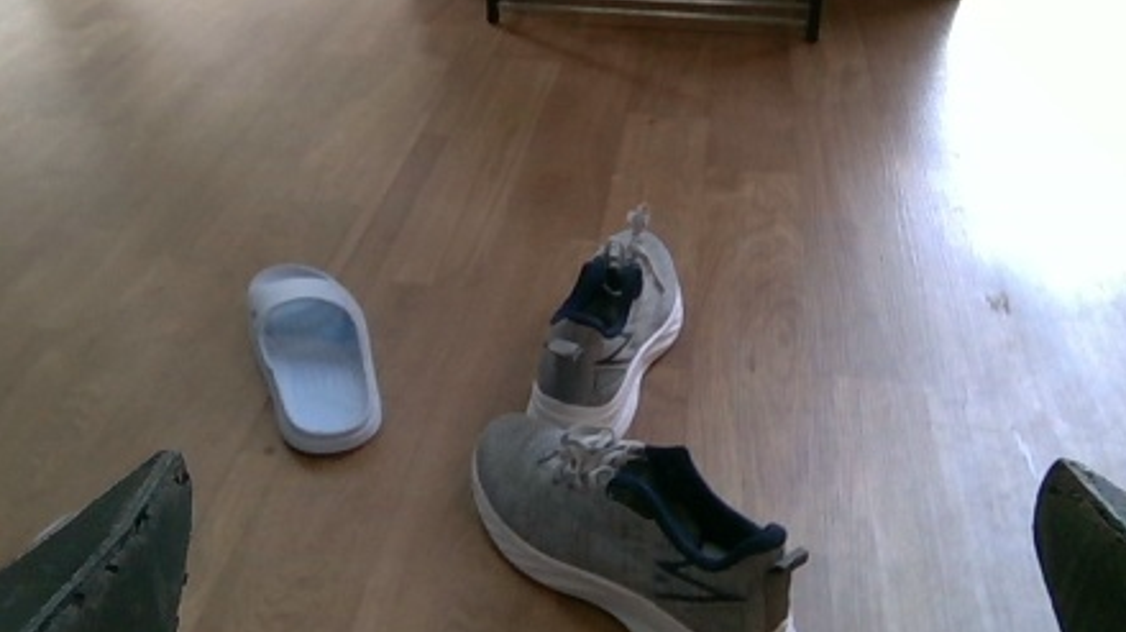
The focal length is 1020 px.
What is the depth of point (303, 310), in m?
0.88
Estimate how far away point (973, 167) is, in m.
1.18
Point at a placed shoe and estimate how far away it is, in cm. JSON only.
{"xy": [612, 520], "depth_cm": 63.6}
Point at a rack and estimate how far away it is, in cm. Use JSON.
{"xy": [789, 1], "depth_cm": 161.6}
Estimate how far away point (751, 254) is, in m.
1.02
